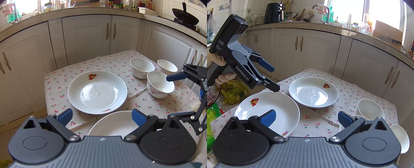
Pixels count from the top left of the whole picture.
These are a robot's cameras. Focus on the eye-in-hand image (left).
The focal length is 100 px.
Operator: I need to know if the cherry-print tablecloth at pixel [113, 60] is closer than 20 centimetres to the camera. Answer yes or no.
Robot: No
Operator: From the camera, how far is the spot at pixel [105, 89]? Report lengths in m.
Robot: Around 0.329 metres.
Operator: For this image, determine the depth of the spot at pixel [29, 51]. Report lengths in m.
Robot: I'd say 0.446 metres.
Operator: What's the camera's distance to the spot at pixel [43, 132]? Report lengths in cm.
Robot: About 5.9 centimetres.
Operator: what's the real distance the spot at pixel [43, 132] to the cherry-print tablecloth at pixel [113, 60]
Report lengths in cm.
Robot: Around 45.8 centimetres, point to point.
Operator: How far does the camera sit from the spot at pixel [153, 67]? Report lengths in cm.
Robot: It's about 35.1 centimetres away.
